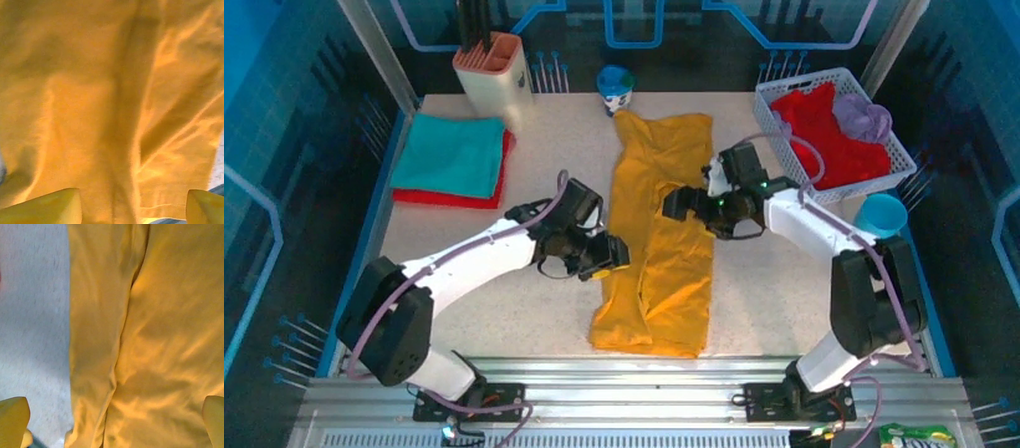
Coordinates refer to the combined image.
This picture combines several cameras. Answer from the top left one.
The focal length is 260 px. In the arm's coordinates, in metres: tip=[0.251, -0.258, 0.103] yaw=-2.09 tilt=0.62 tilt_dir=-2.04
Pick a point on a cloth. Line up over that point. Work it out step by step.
Cloth: at (117, 83)
Going straight down, the gripper lands at: (54, 117)
Gap right in the image ≈ 0.045 m
Gap up in the image ≈ 0.013 m
Image right, in the arm's axes = (cos(yaw), sin(yaw)) = (cos(-2.09), sin(-2.09)) = (-0.496, -0.868)
Image up, in the arm's axes = (-sin(yaw), cos(yaw)) = (0.868, -0.496)
Move = gap right * image right + gap up * image up = 0.045 * (-0.496, -0.868) + 0.013 * (0.868, -0.496) = (-0.011, -0.046) m
New position = tip + move = (0.251, -0.258) + (-0.011, -0.046) = (0.240, -0.304) m
Distance to move = sqrt((-0.011)^2 + (-0.046)^2) = 0.047 m
Lined up before moving (within 0.02 m)? 0.047 >= 0.02, so no
